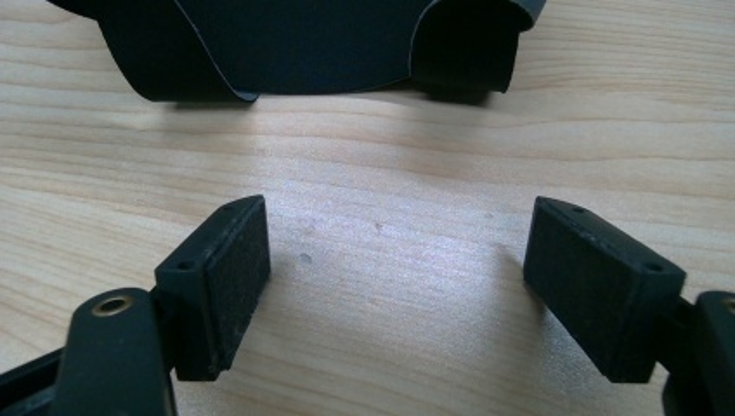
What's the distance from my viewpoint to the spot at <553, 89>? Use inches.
Its depth is about 5.5 in.
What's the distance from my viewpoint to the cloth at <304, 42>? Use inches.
Its depth is about 5.3 in.
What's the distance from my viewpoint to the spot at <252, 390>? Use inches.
Its depth is about 3.7 in.
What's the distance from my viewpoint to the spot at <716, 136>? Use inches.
Its depth is about 5.1 in.
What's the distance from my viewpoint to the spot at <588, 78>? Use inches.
Its depth is about 5.6 in.
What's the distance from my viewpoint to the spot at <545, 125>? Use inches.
Its depth is about 5.2 in.
